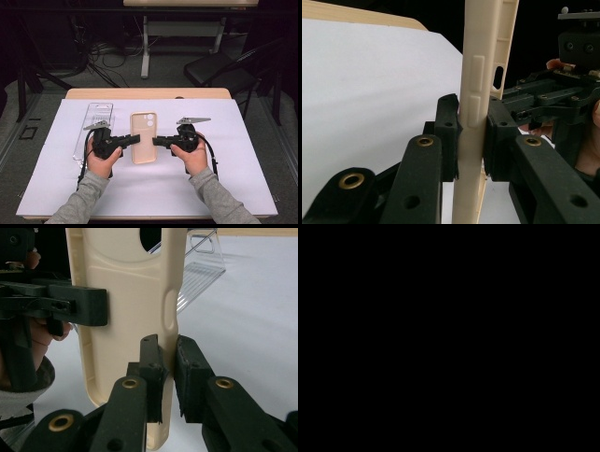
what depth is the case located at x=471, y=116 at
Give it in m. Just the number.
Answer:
0.088
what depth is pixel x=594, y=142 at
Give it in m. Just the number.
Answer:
0.198
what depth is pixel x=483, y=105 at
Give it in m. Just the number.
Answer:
0.086
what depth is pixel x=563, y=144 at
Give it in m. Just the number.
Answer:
0.202
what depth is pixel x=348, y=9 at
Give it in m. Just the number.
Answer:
0.440
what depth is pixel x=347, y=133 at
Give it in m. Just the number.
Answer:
0.226
